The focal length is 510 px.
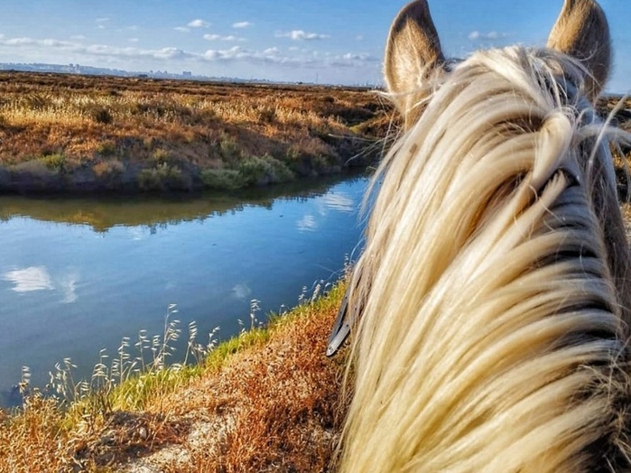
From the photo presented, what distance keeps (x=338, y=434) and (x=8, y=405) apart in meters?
3.40

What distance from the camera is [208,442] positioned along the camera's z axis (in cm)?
300

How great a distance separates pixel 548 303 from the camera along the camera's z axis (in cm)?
60

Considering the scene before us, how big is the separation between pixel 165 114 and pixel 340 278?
50.7 feet

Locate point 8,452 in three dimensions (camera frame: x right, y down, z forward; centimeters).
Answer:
(-165, 116, 278)

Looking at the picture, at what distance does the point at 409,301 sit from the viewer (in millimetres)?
718

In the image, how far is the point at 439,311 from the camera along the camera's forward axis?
0.67 meters

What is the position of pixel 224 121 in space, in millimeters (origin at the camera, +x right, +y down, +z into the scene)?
(-3700, -4679, 20886)

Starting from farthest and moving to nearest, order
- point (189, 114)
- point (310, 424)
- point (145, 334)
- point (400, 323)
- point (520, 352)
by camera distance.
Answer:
point (189, 114)
point (145, 334)
point (310, 424)
point (400, 323)
point (520, 352)

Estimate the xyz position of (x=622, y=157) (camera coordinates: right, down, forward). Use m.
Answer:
(0.49, -0.13, 0.81)

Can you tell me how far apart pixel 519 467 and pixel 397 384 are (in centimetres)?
21

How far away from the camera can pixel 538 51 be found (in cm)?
95

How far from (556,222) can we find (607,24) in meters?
0.93

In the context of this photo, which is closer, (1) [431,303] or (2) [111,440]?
(1) [431,303]

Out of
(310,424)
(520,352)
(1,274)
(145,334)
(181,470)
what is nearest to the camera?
(520,352)

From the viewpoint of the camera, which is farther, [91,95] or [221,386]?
[91,95]

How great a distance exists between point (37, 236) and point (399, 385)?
10.4 metres

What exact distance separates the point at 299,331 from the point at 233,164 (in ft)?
40.8

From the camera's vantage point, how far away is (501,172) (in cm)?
68

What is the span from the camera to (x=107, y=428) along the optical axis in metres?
3.30

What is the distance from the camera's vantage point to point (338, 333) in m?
1.51

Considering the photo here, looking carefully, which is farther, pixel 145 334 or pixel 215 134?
pixel 215 134

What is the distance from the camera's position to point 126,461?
10.0 ft
